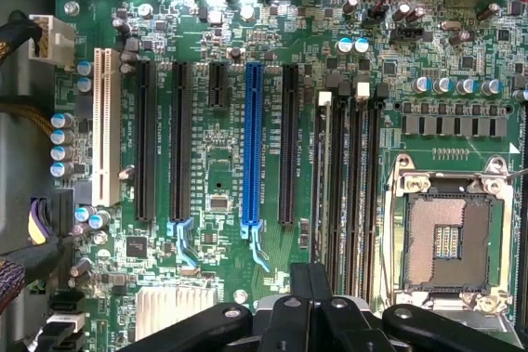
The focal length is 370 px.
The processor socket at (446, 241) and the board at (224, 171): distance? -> 139 mm
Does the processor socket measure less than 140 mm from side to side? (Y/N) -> Y
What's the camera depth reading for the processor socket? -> 217 mm
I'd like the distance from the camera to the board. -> 214 mm
